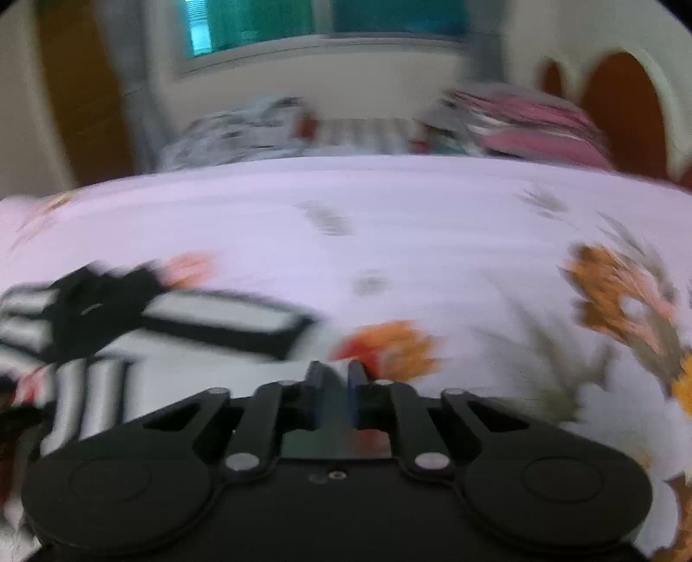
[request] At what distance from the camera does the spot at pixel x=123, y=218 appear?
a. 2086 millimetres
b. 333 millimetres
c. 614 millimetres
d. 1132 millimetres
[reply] b
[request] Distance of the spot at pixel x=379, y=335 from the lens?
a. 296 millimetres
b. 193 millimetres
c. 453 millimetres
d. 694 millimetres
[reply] b
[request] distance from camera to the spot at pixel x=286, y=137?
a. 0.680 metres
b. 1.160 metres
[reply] b
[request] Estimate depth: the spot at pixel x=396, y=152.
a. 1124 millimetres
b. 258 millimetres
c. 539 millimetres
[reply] a
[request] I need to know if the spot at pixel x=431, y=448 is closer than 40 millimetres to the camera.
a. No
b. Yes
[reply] a
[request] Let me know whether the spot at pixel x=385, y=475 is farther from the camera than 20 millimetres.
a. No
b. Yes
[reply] b
